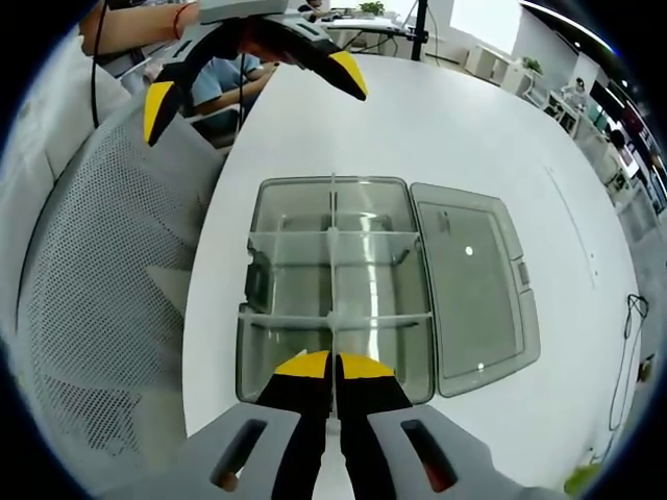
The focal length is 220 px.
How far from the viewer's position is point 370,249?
0.159 meters

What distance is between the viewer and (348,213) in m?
0.195

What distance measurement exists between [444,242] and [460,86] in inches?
21.36

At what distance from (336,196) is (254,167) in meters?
0.123

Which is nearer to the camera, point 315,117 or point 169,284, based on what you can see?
point 169,284

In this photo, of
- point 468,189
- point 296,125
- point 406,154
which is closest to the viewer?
point 468,189

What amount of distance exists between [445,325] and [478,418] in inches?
4.15

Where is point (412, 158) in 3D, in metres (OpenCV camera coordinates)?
(0.094, -0.116, 0.237)

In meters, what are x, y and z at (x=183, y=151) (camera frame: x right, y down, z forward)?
(-0.175, -0.120, 0.192)

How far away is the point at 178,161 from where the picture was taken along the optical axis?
190 mm

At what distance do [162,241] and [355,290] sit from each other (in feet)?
0.677

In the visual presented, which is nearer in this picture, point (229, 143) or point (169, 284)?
point (169, 284)

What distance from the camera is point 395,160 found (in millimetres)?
234

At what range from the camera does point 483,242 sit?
0.163 m

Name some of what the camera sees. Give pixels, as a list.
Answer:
- mesh chair [94,314]
- short clear divider [334,338]

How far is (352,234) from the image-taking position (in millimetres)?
138

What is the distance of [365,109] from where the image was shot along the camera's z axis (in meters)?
0.286

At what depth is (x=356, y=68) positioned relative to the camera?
0.406 ft
